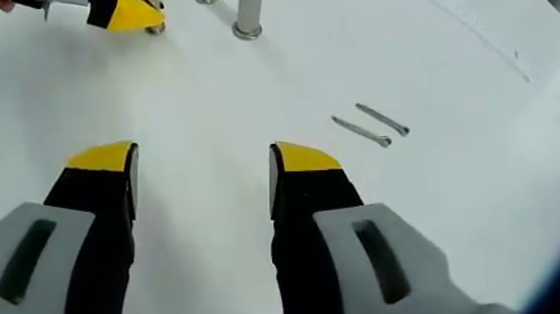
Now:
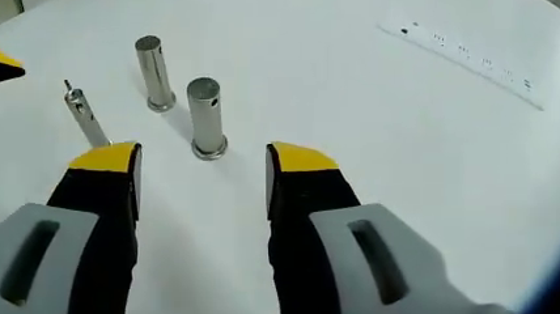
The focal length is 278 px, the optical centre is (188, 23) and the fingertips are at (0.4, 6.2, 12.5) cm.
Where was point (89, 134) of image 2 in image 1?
[154, 5]
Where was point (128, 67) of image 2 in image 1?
out of view
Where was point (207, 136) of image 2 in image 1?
[248, 18]
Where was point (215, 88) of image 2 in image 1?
out of view
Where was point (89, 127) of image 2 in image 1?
out of view
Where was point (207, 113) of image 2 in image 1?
out of view
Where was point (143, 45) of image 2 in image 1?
out of view
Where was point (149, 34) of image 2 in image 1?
out of view
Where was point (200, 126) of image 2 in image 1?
[244, 5]
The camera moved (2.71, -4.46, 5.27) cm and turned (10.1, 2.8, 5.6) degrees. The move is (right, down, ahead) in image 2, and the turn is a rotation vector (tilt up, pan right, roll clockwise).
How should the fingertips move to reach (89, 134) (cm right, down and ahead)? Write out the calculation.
In image 1: (154, 5)
Lens distortion: too large to triangulate
Estimated depth ~ 17.5 cm
Right of the camera ~ -7.0 cm
Down from the camera ~ 7.8 cm
Offset = (right, down, depth) - fingertips = (-7.0, 7.8, 17.5) - (0.4, 6.2, 12.5) = (-7.4, 1.6, 5.0) cm
Would the fingertips close on that exact spot? no
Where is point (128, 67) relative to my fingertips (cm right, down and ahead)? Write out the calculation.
In image 1: out of view, so can't triangulate
Estimated depth ~ 28.0 cm
Right of the camera ~ -6.2 cm
Down from the camera ~ 4.6 cm
Offset = (right, down, depth) - fingertips = (-6.2, 4.6, 28.0) - (0.4, 6.2, 12.5) = (-6.6, -1.6, 15.5) cm
Would the fingertips close on that exact spot? no
